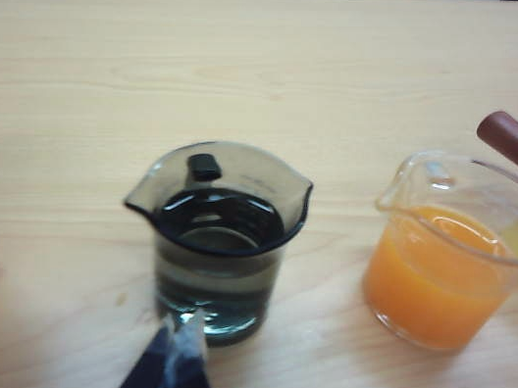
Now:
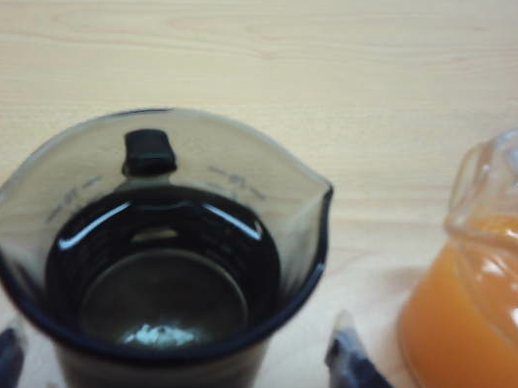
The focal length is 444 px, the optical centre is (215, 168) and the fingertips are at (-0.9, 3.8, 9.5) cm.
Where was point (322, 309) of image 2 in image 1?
[312, 270]
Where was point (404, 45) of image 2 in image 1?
[381, 86]
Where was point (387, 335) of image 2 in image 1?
[355, 285]
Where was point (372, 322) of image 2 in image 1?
[345, 278]
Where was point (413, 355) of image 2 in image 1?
[371, 295]
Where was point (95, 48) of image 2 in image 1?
[146, 94]
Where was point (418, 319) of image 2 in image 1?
[372, 273]
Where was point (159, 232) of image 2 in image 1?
[209, 216]
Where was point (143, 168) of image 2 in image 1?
[203, 176]
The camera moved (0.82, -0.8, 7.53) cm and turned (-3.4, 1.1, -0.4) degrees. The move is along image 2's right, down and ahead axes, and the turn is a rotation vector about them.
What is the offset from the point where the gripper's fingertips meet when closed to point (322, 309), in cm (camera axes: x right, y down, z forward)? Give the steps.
Same point in image 1: (312, 270)
Lens distortion: small
With the camera's turn undone = (312, 270) rotated by (3.4, -1.1, 0.4) degrees = (301, 243)
Parallax in y = 243 - 309 = -66 px
Pixels from centre = 243 - 168 = 75 px
Depth = (focal length × move down - pixels from centre × move ahead) / parallax = (444 × (-0.8) - 75 × 7.53) / (-66) = (-355.2 - 564.75) / (-66) = -919.95 / (-66) = 13.9 cm
Right of the camera = (x - centre x) × depth / focal length = (322 - 215) × 13.9 / 444 = 3.3 cm
Down from the camera = (y - centre y) × depth / focal length = (309 - 168) × 13.9 / 444 = 4.4 cm
From the fingertips = (right, down, depth) - fingertips = (3.3, 4.4, 13.9) - (-0.9, 3.8, 9.5) = (4.2, 0.6, 4.4) cm
Between the fingers? no
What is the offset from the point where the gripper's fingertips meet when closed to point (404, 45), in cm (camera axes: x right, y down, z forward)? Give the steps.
Same point in image 1: (381, 86)
Lens distortion: small
With the camera's turn undone = (381, 86) rotated by (3.4, -1.1, 0.4) degrees = (374, 60)
Parallax in x = 374 - 404 = -30 px
Pixels from centre = 374 - 215 = 159 px
Depth = (focal length × move right - pixels from centre × move ahead) / parallax = (444 × 0.82 - 159 × 7.53) / (-30) = (364.08 - 1197.27) / (-30) = -833.19 / (-30) = 27.8 cm
Right of the camera = (x - centre x) × depth / focal length = (404 - 215) × 27.8 / 444 = 11.8 cm
Down from the camera = (y - centre y) × depth / focal length = (45 - 168) × 27.8 / 444 = -7.7 cm
From the fingertips = (right, down, depth) - fingertips = (11.8, -7.7, 27.8) - (-0.9, 3.8, 9.5) = (12.7, -11.5, 18.3) cm
Between the fingers? no
